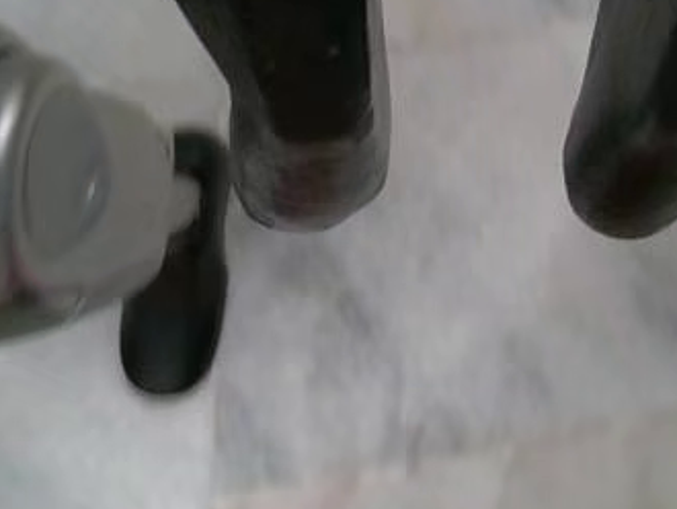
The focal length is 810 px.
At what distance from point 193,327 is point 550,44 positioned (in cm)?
34.2

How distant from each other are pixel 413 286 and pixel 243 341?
12.9cm

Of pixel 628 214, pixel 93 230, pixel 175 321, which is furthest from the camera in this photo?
pixel 175 321

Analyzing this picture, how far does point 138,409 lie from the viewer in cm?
59.0

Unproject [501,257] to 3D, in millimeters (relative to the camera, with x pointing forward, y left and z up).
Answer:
(598, -123, -2)

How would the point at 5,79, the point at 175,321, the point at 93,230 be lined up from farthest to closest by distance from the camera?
1. the point at 175,321
2. the point at 93,230
3. the point at 5,79

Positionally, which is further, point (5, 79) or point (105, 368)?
point (105, 368)

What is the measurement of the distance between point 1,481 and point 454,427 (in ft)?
1.04

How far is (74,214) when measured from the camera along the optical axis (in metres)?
0.28

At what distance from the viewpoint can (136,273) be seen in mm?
339

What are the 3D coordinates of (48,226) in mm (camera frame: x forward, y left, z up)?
(263, 91, 9)

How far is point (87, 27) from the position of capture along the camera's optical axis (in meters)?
0.61

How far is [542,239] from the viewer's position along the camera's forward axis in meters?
0.60

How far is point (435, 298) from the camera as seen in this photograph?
596 millimetres

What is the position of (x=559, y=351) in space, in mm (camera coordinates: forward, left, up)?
(592, -164, -73)

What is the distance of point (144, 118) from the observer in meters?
0.34

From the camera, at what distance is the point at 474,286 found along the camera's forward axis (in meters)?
0.60

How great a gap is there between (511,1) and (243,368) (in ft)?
1.14

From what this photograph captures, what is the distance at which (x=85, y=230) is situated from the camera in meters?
0.29

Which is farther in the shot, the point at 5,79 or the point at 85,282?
the point at 85,282

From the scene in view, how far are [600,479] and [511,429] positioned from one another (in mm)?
74

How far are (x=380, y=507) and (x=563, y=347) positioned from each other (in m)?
0.18

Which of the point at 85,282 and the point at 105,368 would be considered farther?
the point at 105,368
